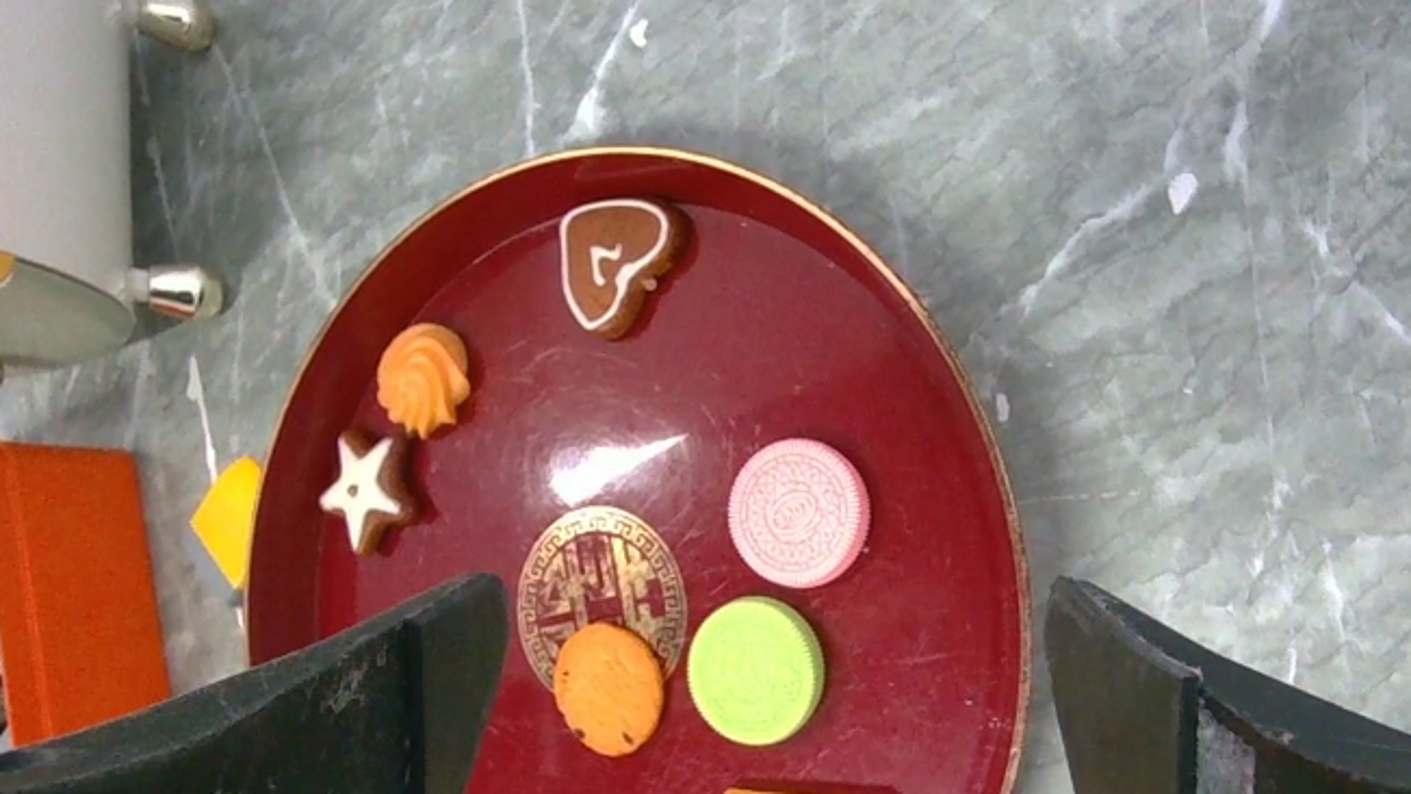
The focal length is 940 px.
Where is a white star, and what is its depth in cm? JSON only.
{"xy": [356, 495], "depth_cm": 35.7}
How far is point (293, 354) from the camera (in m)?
0.396
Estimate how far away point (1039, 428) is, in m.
0.268
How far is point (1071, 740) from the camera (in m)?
0.135
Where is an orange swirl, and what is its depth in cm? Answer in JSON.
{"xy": [425, 356], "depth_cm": 34.4}
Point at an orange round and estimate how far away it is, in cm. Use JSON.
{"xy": [605, 680], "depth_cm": 31.2}
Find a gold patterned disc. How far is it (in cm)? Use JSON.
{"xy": [599, 578], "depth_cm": 32.1}
